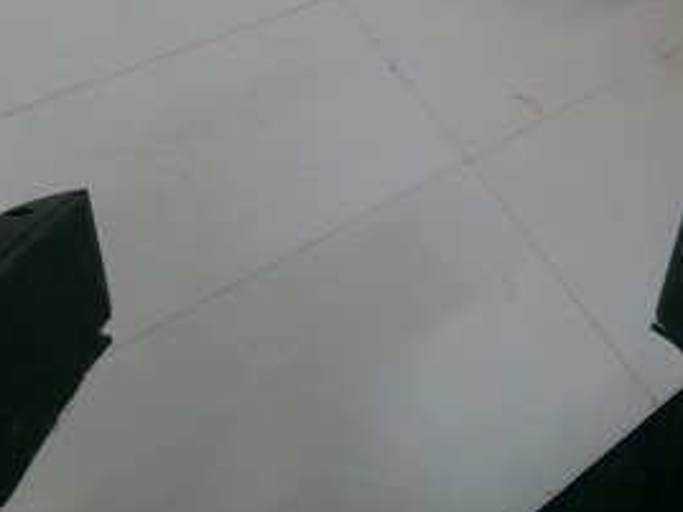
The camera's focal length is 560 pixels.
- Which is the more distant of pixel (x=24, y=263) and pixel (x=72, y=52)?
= pixel (x=72, y=52)
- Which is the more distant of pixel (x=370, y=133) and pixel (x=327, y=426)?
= pixel (x=370, y=133)
